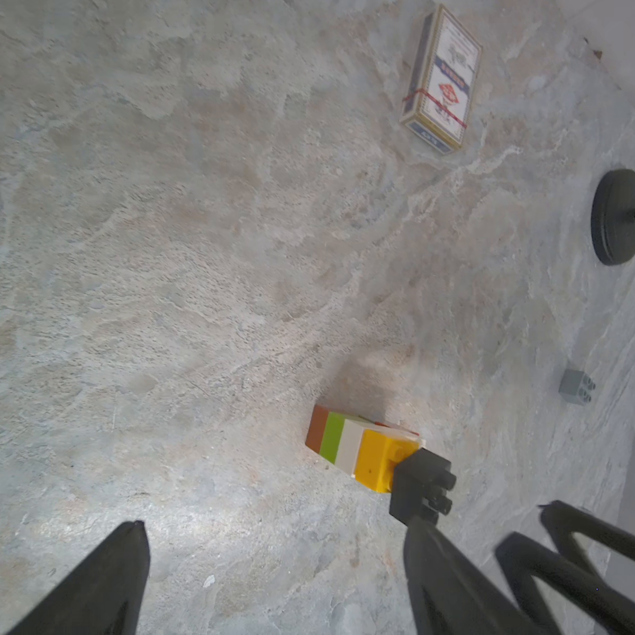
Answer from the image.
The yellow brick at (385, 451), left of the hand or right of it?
Right
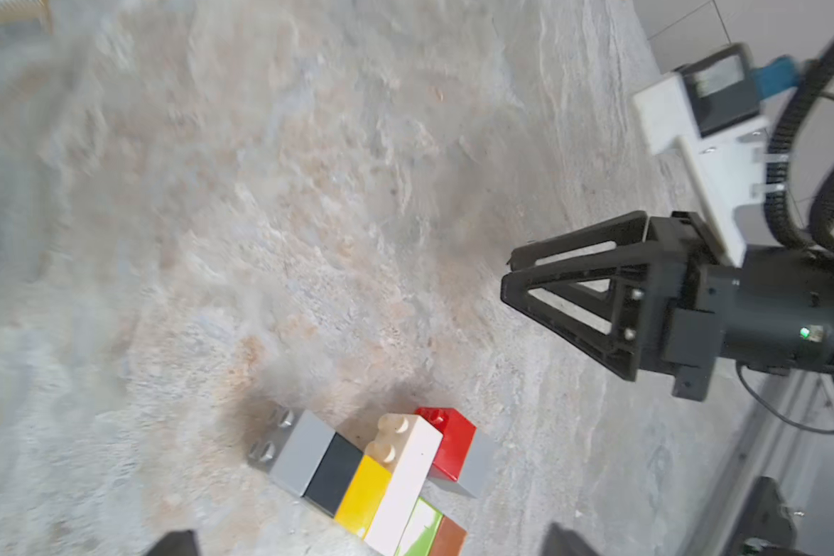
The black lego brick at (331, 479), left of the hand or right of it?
Left
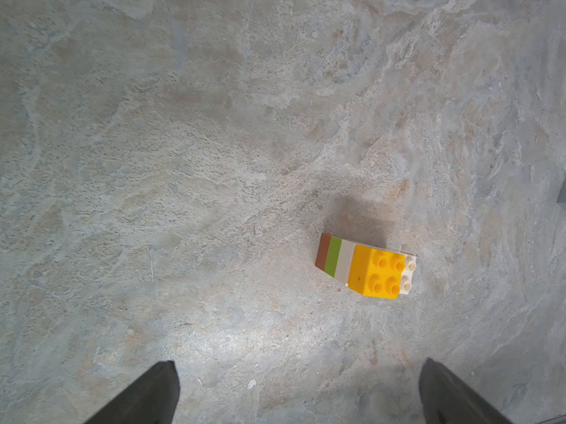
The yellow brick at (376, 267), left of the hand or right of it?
Right
